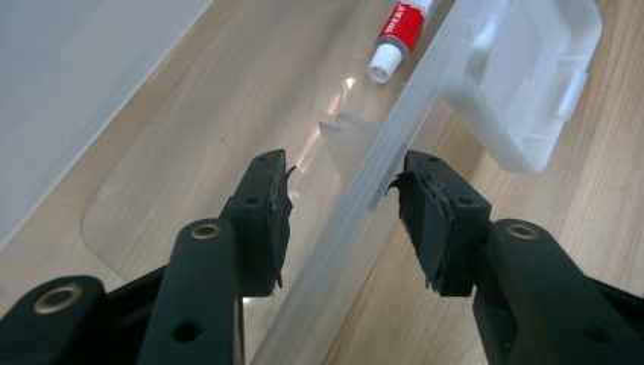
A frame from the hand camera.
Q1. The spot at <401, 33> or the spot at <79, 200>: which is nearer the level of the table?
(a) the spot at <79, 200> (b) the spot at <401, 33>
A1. a

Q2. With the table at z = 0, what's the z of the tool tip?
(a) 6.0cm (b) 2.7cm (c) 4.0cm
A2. a

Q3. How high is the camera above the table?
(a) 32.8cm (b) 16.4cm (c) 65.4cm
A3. b

